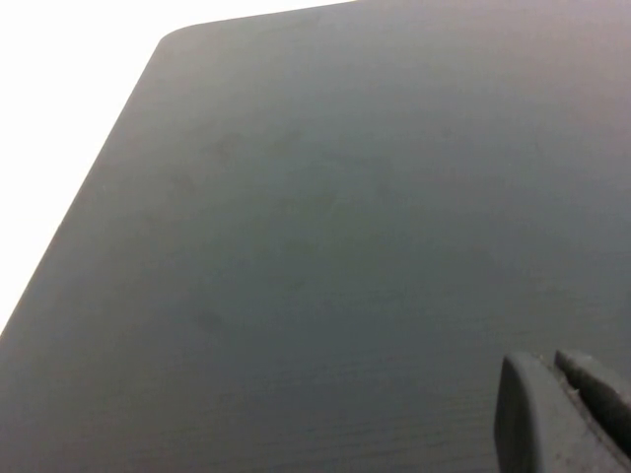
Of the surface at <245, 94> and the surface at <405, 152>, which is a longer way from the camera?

the surface at <245, 94>

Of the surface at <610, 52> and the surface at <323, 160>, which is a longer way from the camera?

the surface at <610, 52>

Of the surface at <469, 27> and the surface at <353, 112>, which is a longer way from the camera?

the surface at <469, 27>

